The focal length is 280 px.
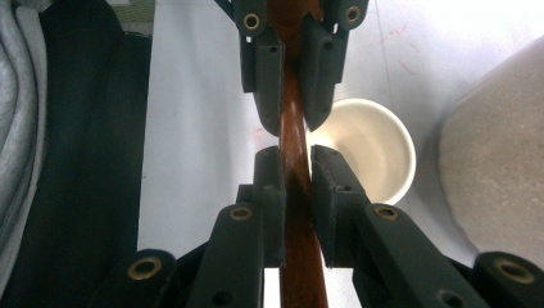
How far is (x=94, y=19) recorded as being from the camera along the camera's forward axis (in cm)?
30.9

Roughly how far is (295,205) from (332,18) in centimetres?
7.1

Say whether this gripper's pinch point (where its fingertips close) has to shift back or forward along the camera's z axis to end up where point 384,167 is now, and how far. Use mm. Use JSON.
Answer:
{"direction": "forward", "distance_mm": 61}

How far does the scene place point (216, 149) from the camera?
21.1 centimetres

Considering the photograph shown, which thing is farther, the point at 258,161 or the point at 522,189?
the point at 522,189

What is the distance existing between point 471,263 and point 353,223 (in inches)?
7.77

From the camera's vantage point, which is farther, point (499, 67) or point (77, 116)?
point (77, 116)

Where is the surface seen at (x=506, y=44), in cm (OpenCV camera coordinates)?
(22.5, -10.5, 26.5)

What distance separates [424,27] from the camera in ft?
0.856

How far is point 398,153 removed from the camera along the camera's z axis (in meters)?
0.159

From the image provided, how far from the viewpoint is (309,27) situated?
0.370ft

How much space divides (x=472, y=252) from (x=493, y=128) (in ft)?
0.350

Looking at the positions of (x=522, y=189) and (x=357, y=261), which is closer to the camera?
(x=357, y=261)

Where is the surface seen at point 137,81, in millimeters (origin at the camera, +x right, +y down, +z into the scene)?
(-145, -78, 302)

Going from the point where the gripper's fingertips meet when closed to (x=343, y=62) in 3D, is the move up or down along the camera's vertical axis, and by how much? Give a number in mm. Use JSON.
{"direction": "up", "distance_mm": 44}

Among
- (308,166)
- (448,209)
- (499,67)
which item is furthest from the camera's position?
(448,209)

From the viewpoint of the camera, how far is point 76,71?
281 millimetres

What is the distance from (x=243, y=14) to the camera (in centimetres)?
9.2

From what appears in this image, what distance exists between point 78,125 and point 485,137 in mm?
329

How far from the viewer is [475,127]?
0.174 metres

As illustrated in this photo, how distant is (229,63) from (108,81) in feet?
0.486

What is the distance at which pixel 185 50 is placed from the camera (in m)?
0.228

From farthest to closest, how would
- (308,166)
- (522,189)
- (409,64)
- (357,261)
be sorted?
1. (409,64)
2. (522,189)
3. (308,166)
4. (357,261)

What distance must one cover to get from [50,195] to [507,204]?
337mm

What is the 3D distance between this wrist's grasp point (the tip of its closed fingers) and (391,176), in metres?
0.079

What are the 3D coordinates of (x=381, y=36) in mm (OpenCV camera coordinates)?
(100, -107, 253)

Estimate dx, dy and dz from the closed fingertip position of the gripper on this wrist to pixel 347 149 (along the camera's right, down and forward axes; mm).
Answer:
(47, -10, 94)
